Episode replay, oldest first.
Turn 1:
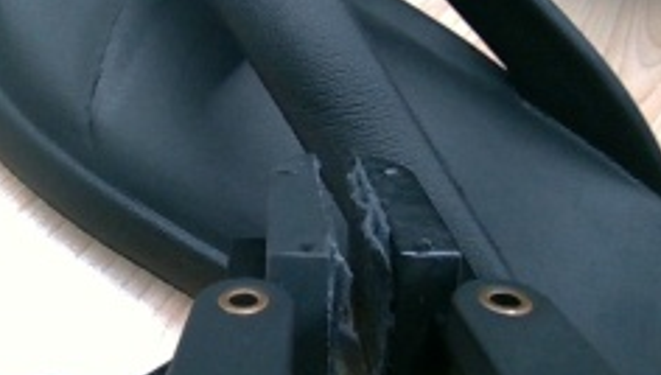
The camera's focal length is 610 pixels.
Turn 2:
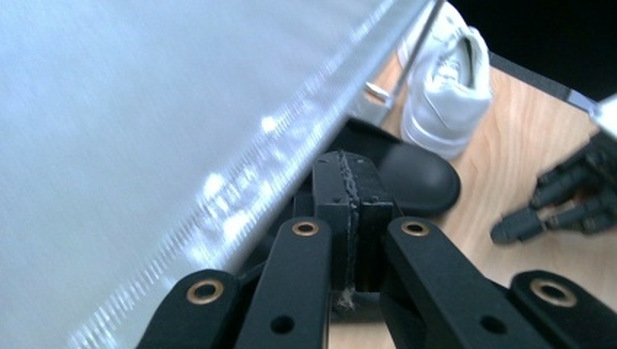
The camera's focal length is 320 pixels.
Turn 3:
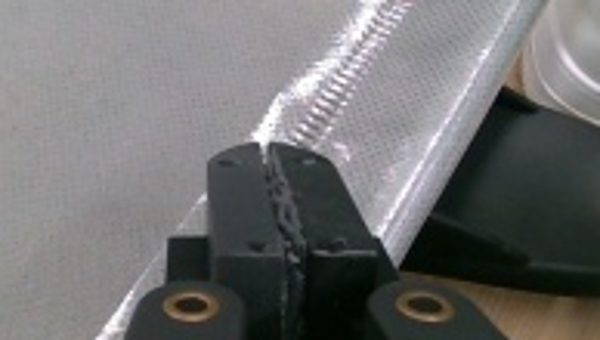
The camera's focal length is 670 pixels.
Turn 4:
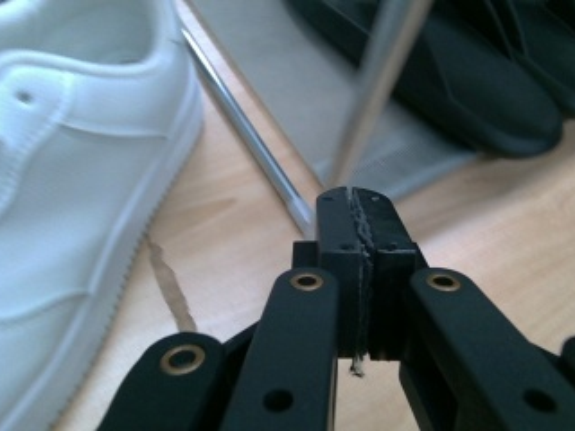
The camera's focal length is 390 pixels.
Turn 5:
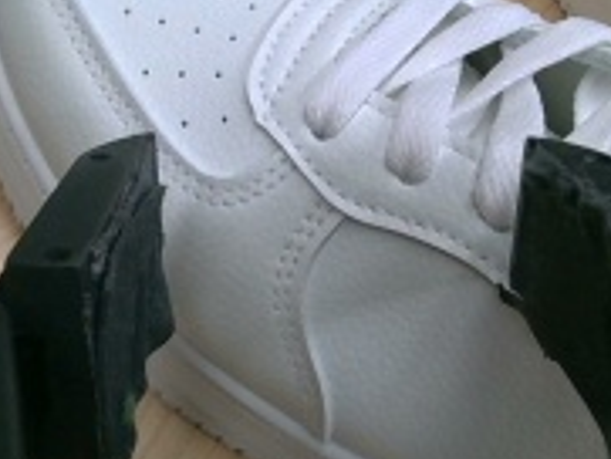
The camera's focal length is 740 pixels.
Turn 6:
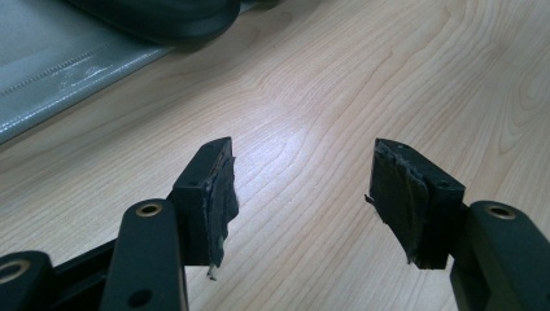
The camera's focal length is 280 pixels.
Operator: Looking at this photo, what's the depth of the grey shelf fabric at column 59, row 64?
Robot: About 181 mm
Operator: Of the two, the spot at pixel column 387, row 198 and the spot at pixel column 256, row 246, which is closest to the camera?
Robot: The spot at pixel column 387, row 198
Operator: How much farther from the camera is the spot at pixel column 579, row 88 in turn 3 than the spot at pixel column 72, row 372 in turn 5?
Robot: 274 mm
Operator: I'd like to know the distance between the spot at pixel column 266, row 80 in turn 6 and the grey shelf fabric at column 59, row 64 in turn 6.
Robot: About 139 mm
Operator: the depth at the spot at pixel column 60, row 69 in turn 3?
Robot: About 126 mm
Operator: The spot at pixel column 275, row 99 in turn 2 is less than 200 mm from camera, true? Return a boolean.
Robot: True
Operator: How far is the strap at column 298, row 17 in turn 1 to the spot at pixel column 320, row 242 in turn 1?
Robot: About 64 mm
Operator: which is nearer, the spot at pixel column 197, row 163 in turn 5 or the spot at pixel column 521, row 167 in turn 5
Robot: The spot at pixel column 521, row 167 in turn 5
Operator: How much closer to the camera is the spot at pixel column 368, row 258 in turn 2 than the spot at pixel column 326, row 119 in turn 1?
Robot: 29 mm
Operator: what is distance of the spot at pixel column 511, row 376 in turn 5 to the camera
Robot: About 113 mm
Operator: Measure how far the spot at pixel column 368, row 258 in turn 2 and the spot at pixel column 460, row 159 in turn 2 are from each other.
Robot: About 366 mm
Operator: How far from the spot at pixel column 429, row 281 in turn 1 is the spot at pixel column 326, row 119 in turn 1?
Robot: About 43 mm
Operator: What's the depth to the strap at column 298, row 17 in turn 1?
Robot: About 128 mm
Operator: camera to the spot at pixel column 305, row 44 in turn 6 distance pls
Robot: About 248 mm
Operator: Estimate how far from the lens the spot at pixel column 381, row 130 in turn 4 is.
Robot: About 270 mm
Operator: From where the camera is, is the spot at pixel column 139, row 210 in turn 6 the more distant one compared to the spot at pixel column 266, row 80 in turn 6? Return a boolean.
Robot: False
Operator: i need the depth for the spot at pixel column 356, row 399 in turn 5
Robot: About 134 mm
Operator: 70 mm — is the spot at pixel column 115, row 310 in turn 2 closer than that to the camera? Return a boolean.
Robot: False
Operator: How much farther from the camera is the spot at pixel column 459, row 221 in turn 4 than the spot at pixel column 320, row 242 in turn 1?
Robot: 168 mm
